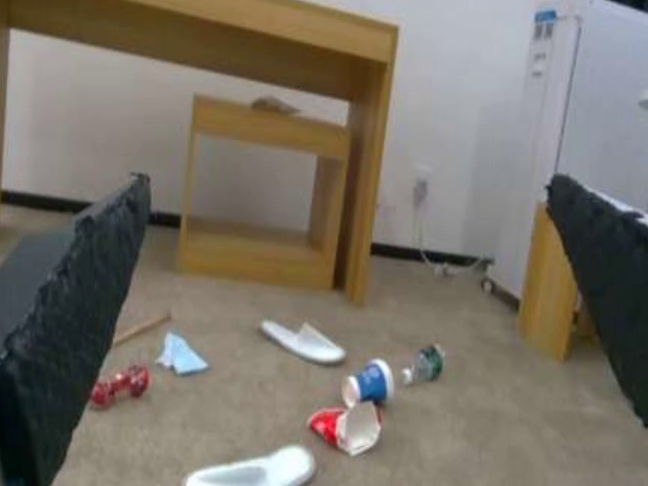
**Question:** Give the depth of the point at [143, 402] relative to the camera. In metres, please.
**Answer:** 1.04

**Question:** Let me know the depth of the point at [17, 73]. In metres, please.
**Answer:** 1.92

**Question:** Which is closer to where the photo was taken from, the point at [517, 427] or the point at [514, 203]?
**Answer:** point at [517, 427]

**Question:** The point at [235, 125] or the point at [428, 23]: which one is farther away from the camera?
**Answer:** point at [428, 23]

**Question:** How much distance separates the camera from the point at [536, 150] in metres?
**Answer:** 2.03

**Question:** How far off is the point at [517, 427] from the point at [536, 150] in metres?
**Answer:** 1.06

